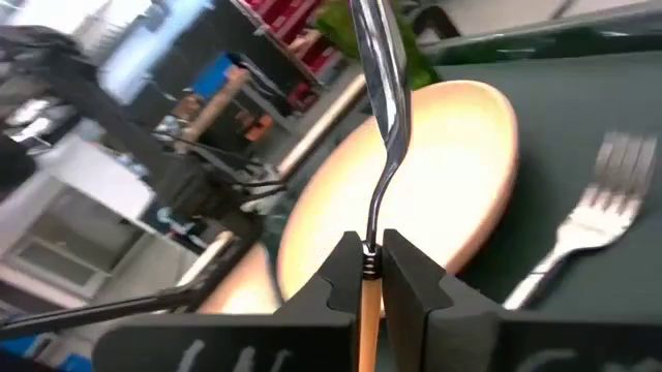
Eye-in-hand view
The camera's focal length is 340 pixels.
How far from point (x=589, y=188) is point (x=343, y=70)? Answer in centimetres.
roughly 345.1 centimetres

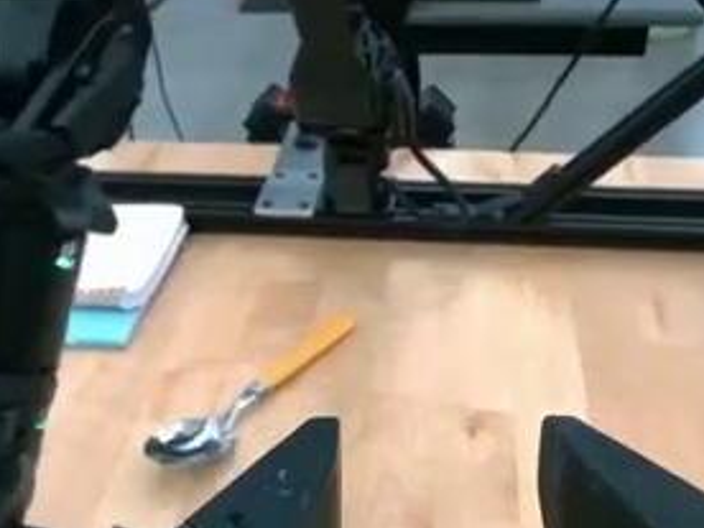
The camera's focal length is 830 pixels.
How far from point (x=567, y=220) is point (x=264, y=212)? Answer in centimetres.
roughly 25.4 centimetres

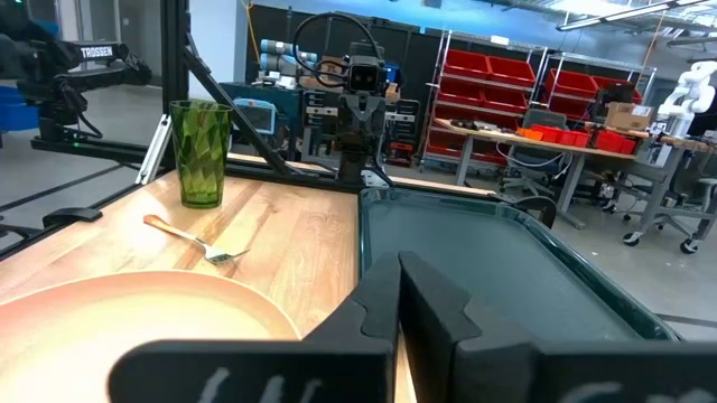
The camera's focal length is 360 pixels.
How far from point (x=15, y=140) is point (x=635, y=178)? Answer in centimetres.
roughly 580.7 centimetres

